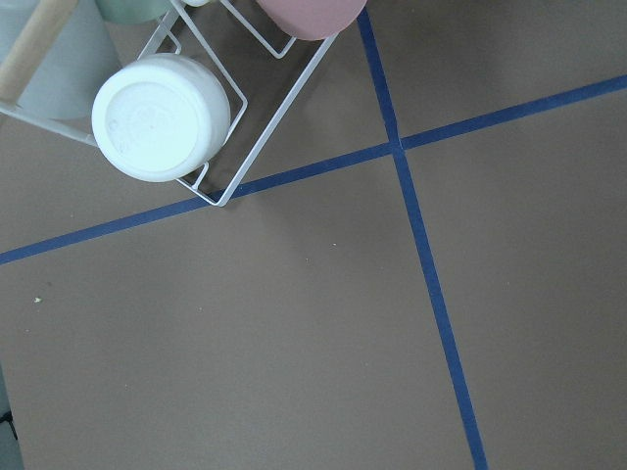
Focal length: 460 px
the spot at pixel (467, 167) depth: 352mm
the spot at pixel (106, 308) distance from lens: 399mm
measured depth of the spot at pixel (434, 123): 355mm
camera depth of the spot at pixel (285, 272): 374mm
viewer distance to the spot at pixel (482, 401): 352mm
